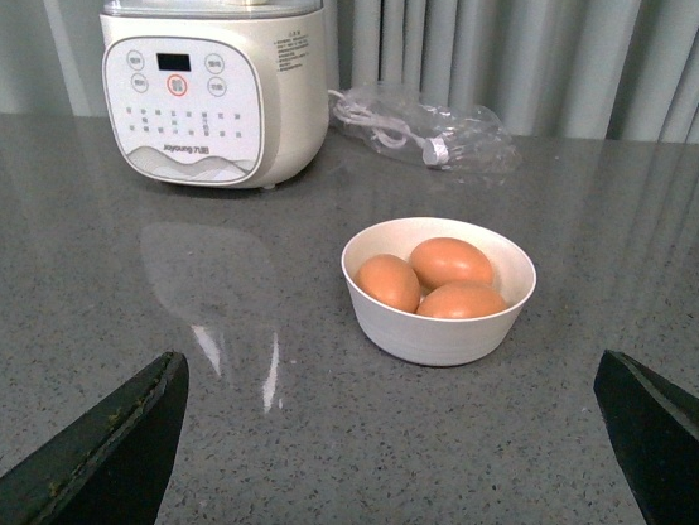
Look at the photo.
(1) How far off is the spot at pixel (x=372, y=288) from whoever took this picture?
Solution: 30.6cm
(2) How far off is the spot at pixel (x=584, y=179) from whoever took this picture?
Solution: 56.4cm
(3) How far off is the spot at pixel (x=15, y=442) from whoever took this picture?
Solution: 25.0cm
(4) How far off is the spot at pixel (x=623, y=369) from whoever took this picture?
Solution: 9.4cm
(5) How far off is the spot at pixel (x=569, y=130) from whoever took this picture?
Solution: 70.4cm
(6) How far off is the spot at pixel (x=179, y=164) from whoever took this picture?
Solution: 46.9cm
